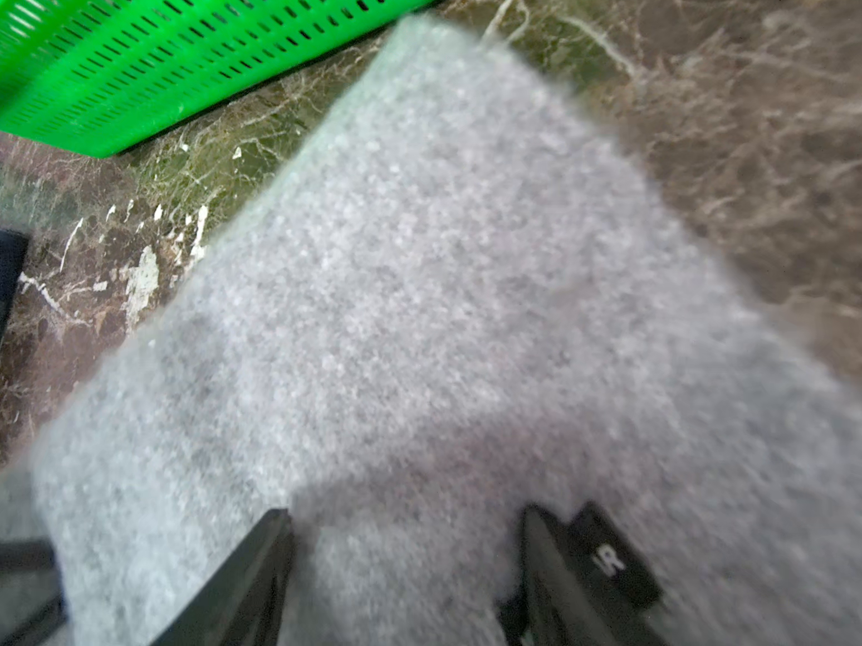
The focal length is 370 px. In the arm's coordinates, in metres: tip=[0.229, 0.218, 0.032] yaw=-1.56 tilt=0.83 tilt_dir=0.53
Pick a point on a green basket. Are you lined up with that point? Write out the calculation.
Green basket: at (72, 64)
Spot straight below the gripper: (445, 507)
Offset right in the picture ≈ -0.150 m
Offset up in the picture ≈ 0.171 m
Picture right, in the arm's axes = (cos(yaw), sin(yaw)) = (cos(-1.56), sin(-1.56)) = (0.011, -1.000)
Picture up, in the arm's axes = (-sin(yaw), cos(yaw)) = (1.000, 0.011)
Move = offset right · picture right + offset up · picture up = -0.150 · (0.011, -1.000) + 0.171 · (1.000, 0.011) = (0.169, 0.152) m
New position = tip + move = (0.229, 0.218) + (0.169, 0.152) = (0.398, 0.370) m
Distance to move = √(0.169² + 0.152²) = 0.227 m
Lined up (within 0.02 m)? 0.227 ≥ 0.02, so no
